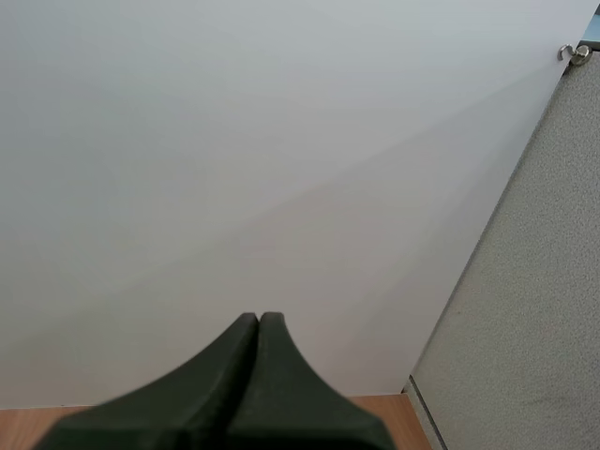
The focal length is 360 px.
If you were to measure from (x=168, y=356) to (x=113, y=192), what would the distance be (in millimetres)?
287

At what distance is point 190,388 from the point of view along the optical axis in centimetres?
6.4

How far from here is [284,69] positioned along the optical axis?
1.209ft

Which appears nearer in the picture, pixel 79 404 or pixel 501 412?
pixel 501 412

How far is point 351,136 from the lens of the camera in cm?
42.1

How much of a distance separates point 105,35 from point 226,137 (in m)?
0.140

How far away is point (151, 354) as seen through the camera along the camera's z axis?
21.82 inches

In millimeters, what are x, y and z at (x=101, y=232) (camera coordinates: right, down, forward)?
(-239, 4, 429)

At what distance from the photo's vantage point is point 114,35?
1.068 ft

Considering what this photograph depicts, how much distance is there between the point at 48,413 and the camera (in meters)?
0.572

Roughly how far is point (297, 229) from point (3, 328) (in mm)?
415

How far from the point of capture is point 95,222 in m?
0.421

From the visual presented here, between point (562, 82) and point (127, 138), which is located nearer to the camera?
point (127, 138)

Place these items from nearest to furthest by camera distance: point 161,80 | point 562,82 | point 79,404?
point 161,80, point 562,82, point 79,404

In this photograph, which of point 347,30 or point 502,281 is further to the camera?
point 502,281

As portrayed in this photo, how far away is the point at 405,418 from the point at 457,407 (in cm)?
13.3

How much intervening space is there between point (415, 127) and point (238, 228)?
0.813 feet

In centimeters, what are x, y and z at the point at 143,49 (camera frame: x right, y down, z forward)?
(-14.8, -16.7, 33.5)

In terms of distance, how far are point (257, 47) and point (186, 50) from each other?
2.66 inches

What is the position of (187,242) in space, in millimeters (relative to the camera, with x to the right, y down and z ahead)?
(-145, 17, 457)

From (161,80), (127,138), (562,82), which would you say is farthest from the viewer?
(562,82)

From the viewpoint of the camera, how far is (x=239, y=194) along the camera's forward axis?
1.425 ft

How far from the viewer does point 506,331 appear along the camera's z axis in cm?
49.1
